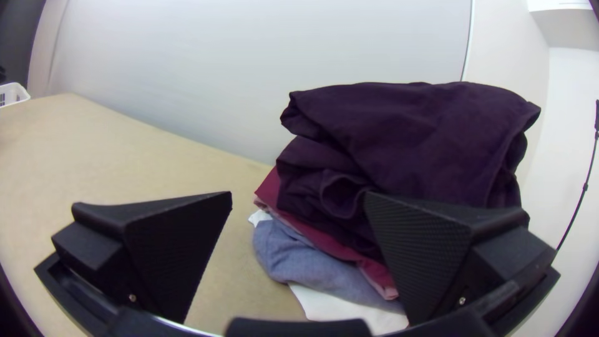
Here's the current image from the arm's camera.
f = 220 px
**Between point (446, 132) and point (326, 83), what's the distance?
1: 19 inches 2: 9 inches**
1

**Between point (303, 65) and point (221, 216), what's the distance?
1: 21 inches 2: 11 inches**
1

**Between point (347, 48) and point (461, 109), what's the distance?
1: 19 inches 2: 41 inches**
1

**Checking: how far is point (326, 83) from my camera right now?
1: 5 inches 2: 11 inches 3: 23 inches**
3

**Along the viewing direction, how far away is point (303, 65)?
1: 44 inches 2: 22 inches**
2

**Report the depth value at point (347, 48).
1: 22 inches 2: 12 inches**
1

